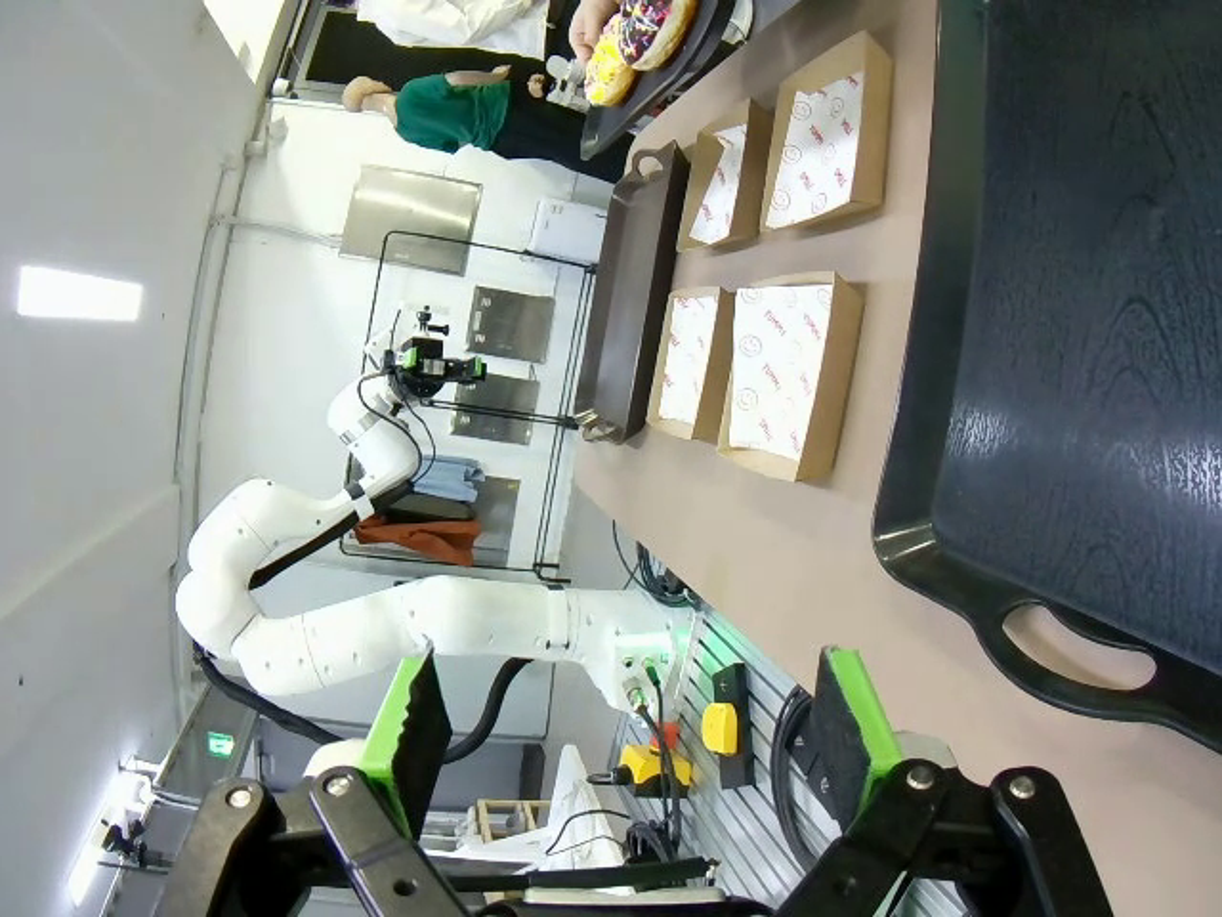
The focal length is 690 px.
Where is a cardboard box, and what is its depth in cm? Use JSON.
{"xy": [812, 438], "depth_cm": 45.6}
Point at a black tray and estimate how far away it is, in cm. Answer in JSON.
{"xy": [1054, 472], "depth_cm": 27.5}
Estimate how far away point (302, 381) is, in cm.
403.4
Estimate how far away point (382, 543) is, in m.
4.168
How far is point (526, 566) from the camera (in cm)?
449.3
